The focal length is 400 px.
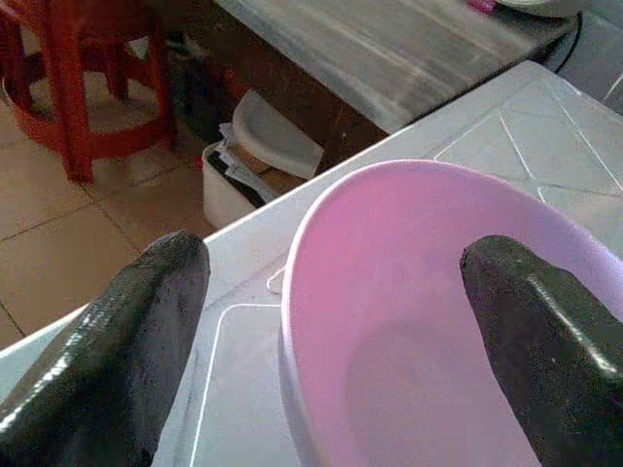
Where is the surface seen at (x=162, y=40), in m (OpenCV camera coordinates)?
(-0.339, -0.430, 0.884)

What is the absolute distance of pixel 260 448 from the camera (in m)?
0.119

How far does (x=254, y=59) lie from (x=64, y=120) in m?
0.695

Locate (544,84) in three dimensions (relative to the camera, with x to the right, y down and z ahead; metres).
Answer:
(0.264, -0.166, 0.442)

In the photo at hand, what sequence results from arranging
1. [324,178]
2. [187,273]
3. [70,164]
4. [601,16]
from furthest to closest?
[70,164] → [601,16] → [324,178] → [187,273]

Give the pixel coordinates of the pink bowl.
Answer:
[438,322]

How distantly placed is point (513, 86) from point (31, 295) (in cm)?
91.9

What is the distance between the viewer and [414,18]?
0.426m

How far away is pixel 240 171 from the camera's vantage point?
2.684 ft

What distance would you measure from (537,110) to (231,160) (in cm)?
59.3

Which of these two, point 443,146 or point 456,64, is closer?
point 443,146

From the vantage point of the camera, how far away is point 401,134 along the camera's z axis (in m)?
0.270

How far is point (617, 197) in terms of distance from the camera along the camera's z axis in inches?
12.46

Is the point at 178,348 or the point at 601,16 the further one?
the point at 601,16

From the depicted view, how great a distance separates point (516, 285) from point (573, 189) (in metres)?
0.280

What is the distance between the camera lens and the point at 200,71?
3.452ft

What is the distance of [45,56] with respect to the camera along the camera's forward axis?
2.538 ft

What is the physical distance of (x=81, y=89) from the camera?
0.821 metres
